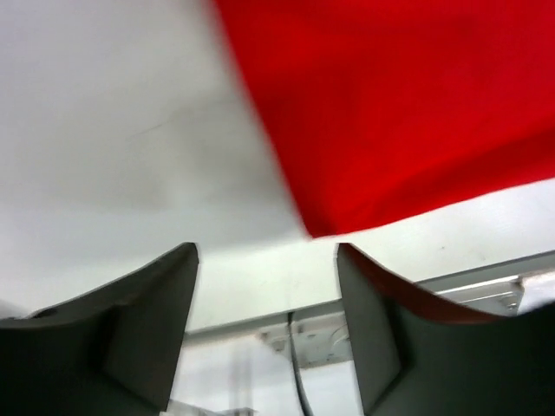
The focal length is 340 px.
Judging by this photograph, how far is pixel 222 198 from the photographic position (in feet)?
0.529

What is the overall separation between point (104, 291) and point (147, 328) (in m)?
0.016

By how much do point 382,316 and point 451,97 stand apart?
8.6cm

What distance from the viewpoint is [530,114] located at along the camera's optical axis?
0.424ft

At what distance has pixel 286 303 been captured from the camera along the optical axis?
25.5 cm

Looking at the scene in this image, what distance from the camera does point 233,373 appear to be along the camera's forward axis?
0.358 meters

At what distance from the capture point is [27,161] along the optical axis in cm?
13.8

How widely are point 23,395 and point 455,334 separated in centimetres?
6.8

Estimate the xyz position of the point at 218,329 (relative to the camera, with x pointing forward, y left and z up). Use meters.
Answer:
(0.287, 0.052, -0.099)

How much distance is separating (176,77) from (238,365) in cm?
30.3

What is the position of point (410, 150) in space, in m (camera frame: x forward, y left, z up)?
(0.141, -0.055, 0.026)

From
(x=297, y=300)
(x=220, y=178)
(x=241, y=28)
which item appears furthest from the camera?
(x=297, y=300)

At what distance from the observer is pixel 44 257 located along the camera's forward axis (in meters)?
0.193

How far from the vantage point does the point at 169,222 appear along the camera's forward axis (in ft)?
0.568

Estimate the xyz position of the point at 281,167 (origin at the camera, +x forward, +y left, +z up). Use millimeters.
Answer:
(147, -1, 19)

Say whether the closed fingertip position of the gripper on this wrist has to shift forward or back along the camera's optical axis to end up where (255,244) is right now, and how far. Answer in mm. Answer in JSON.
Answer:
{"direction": "forward", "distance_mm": 43}

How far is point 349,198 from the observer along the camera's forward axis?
0.530 ft

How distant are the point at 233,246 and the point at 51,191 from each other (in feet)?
0.302

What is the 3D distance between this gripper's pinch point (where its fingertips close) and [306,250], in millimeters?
54

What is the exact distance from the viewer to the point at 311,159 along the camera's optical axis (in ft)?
0.467

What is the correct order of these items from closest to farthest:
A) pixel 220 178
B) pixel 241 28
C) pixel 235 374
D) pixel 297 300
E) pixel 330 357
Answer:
pixel 241 28
pixel 220 178
pixel 297 300
pixel 330 357
pixel 235 374

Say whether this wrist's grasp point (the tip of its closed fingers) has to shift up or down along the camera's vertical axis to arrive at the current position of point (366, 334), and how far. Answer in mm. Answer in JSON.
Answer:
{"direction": "down", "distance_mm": 20}

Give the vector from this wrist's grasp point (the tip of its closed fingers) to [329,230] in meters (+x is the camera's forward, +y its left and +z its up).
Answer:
(0.030, -0.032, 0.007)

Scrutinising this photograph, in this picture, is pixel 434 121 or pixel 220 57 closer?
pixel 220 57

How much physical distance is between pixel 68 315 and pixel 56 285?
18.0 cm

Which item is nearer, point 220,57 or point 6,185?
point 220,57

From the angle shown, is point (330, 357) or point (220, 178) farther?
point (330, 357)
